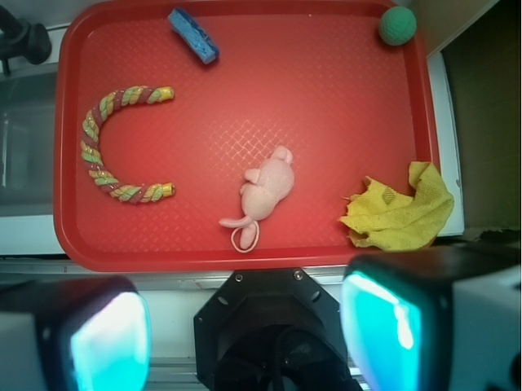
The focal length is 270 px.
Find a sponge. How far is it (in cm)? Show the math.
Pixel: (193, 35)
Endpoints: (185, 42), (202, 28)
Apparent span = sqrt((202 - 185)^2 + (42 - 28)^2) = 22 px
Actual span ≈ 2.2 cm
Depth = focal length * actual span / apparent span = 270 * 2.2 / 22 = 27.0 cm
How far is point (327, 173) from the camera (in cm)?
28.7
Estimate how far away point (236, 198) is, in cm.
28.2
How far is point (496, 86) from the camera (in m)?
0.237
